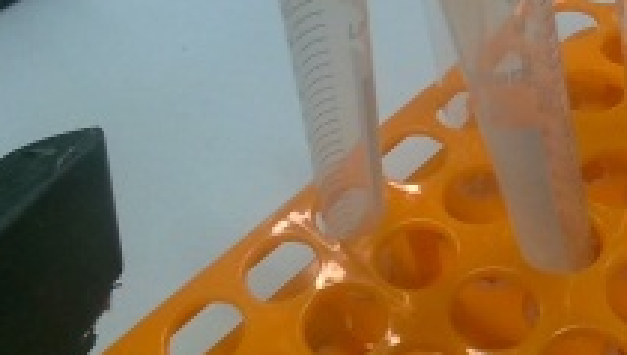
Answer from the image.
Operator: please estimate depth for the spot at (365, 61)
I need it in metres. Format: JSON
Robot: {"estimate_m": 0.125}
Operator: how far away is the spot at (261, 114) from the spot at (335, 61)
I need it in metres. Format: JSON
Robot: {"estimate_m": 0.157}
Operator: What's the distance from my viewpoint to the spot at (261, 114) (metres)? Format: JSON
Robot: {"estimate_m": 0.278}
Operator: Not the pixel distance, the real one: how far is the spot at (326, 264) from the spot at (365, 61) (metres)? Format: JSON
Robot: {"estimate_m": 0.051}
